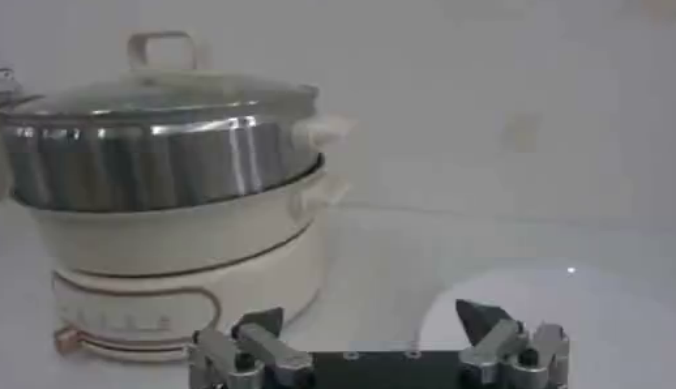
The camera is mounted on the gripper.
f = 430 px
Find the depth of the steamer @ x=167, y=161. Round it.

around 31 cm

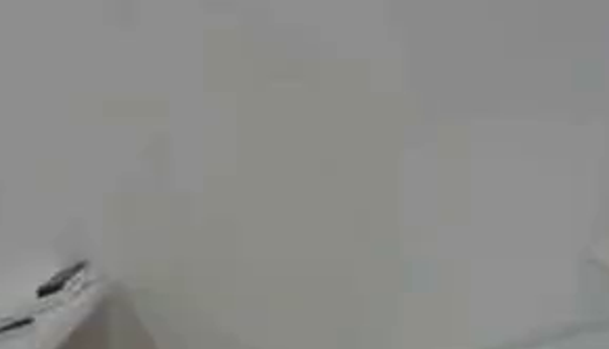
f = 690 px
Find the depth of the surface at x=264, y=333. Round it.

around 77 cm

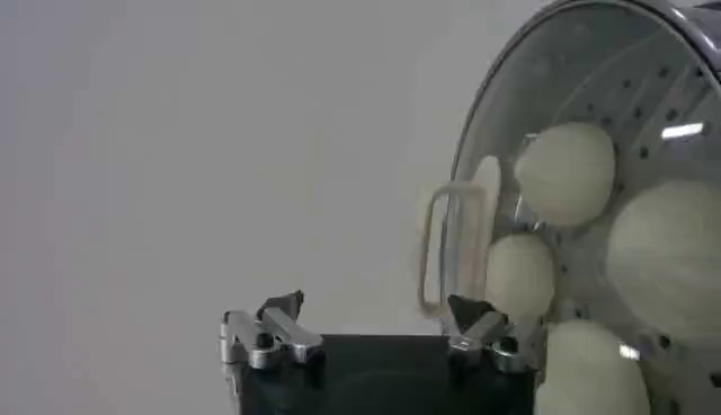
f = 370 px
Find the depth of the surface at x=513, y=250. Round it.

around 32 cm

